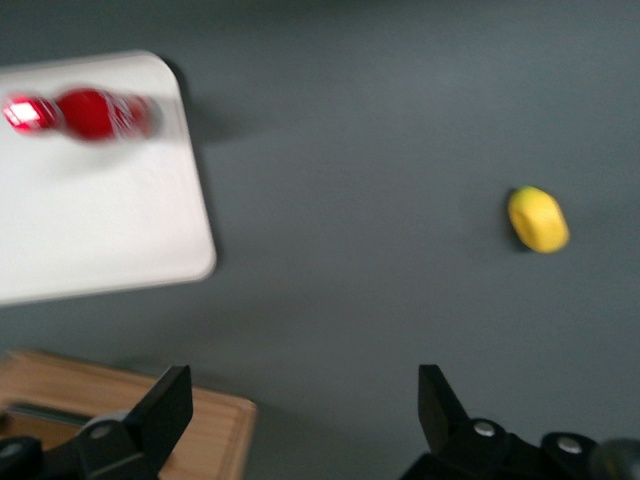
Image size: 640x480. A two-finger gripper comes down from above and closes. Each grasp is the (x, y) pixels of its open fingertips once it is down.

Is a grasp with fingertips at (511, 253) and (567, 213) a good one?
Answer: Yes

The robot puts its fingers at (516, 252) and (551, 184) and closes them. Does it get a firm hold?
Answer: Yes

